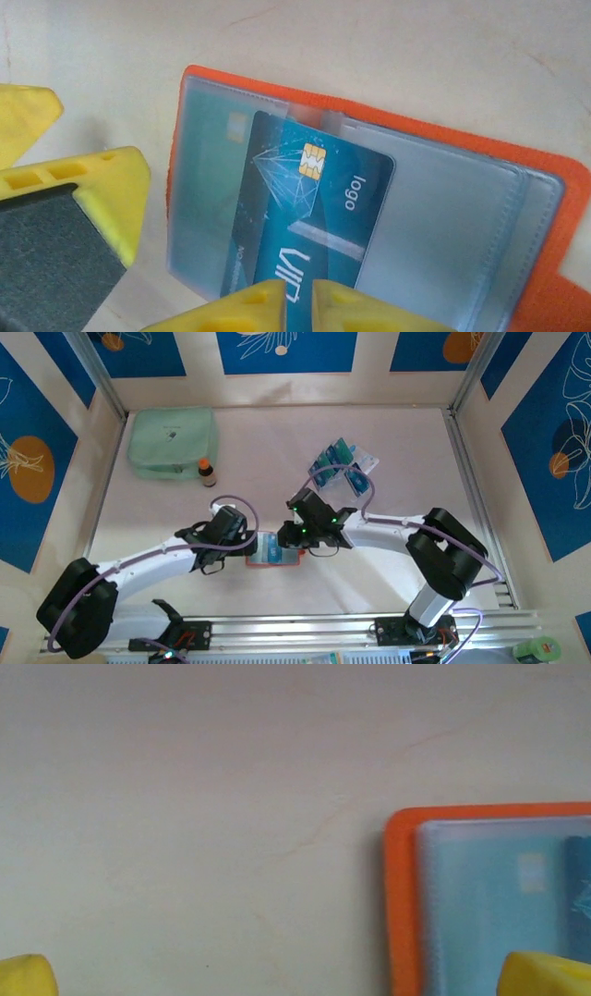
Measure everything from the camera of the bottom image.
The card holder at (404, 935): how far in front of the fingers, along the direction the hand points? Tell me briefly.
0.029 meters forward.
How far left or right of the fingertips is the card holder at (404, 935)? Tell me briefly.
Estimate: 0.037 meters right.
